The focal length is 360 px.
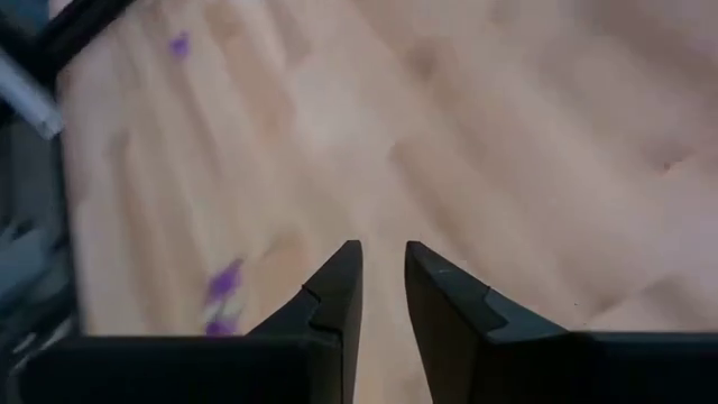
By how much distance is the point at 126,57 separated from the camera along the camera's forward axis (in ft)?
1.46

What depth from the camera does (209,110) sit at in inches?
13.96

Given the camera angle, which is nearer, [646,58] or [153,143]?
[646,58]

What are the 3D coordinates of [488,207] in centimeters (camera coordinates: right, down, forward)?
(8.2, 0.5, 22.6)

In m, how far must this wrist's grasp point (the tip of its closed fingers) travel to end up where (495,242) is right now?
0.13

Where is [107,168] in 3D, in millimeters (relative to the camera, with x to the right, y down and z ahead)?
(-270, -33, 391)

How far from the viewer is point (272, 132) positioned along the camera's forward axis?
315 mm

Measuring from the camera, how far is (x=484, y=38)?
26.2 centimetres

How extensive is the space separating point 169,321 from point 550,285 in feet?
0.92

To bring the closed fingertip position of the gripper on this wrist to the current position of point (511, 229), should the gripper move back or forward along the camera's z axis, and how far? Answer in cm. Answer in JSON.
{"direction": "forward", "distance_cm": 10.8}

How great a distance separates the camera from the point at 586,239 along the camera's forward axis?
0.658 ft

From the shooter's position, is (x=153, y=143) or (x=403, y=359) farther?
(x=153, y=143)

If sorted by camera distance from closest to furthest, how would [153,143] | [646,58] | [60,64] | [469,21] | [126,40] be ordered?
[646,58]
[469,21]
[153,143]
[126,40]
[60,64]

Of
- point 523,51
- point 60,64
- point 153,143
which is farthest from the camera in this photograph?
point 60,64

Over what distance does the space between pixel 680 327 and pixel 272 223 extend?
253mm

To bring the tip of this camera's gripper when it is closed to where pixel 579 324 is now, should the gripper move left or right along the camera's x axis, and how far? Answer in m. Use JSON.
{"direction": "right", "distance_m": 0.107}

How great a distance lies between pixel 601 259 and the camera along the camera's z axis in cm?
19.5

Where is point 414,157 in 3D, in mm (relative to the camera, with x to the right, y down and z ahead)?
(41, -29, 256)

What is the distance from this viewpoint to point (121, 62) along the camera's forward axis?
446 millimetres

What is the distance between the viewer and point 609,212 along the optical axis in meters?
0.20

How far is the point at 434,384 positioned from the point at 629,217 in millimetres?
176

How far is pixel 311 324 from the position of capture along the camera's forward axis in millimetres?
61

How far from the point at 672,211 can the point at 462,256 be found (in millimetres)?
110

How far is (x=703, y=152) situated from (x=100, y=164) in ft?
1.68

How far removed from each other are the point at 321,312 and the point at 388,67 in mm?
257

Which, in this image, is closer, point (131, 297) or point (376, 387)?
point (376, 387)

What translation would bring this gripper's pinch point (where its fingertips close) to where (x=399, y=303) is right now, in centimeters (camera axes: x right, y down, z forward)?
(1.7, 4.7, 12.1)
